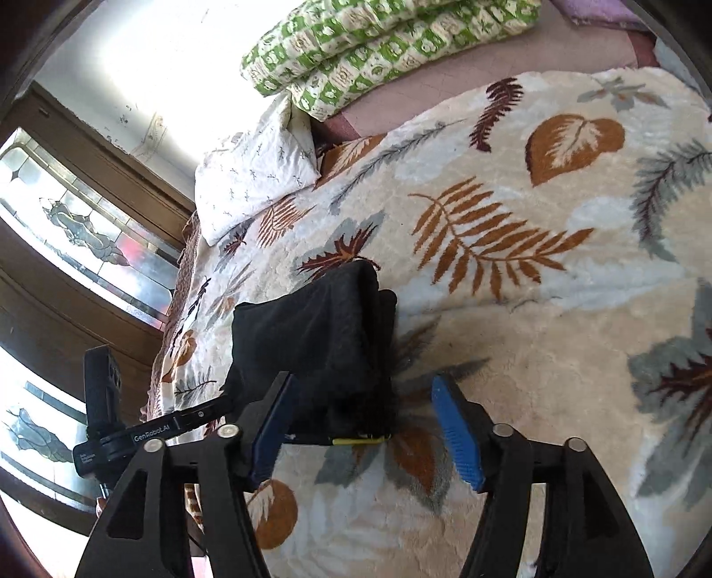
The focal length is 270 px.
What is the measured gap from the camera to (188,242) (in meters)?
0.719

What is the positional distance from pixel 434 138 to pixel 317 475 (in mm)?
418

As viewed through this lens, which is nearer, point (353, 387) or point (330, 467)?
point (353, 387)

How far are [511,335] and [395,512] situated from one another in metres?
0.138

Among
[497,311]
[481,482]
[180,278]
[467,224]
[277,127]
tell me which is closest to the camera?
[481,482]

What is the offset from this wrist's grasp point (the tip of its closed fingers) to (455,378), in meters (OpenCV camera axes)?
(0.059, 0.011, 0.038)

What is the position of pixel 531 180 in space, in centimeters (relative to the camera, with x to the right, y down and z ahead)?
(15.4, -11.5, 19.8)

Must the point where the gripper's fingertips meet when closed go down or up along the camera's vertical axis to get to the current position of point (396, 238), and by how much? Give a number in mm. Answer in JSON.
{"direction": "up", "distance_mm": 103}

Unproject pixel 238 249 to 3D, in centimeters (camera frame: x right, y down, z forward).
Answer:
(-27.5, -12.5, 55.3)

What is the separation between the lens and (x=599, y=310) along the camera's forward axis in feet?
0.409

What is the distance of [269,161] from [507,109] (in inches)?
16.22

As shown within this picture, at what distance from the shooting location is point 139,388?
780 millimetres

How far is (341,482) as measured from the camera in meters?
0.174

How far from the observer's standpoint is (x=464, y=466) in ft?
0.239

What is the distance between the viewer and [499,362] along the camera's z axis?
155mm

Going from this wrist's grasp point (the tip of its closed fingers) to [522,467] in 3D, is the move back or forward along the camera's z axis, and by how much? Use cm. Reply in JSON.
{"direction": "back", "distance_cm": 7.2}

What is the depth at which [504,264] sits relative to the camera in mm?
183

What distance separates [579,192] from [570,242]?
0.058m

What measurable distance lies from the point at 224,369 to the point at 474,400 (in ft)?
1.053

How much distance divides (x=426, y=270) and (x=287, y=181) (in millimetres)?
358

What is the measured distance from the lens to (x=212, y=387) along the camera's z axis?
338 millimetres

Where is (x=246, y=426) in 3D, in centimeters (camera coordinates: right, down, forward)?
(-3.9, 4.0, 7.9)

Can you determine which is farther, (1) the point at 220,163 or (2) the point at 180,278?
(2) the point at 180,278

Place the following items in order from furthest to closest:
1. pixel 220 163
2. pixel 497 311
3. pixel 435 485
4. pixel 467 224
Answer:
pixel 220 163 > pixel 467 224 > pixel 497 311 > pixel 435 485

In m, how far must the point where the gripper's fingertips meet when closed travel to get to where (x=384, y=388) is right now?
0.065

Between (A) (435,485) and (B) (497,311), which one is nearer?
(A) (435,485)

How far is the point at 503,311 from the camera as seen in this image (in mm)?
169
